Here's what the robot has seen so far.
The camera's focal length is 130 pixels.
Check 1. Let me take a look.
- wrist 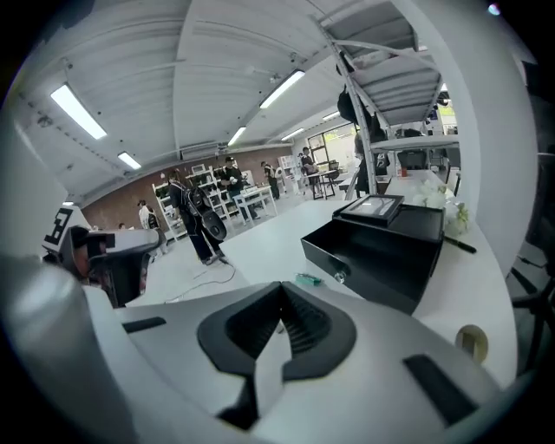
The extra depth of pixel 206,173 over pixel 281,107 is 1.09 metres.
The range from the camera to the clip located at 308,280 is 0.23 metres.
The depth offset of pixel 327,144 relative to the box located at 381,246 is 3.98 metres.
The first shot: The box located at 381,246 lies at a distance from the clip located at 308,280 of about 0.17 metres.
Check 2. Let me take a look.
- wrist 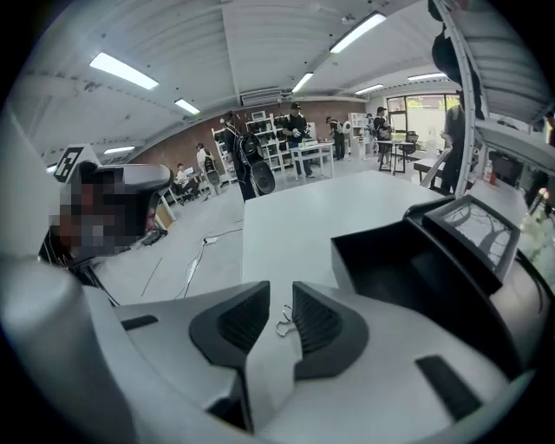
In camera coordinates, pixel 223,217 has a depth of 2.23 metres.
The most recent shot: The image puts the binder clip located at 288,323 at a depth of 0.13 metres.
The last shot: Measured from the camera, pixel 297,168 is 3.06 metres away.
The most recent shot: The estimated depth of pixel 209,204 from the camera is 3.08 metres.
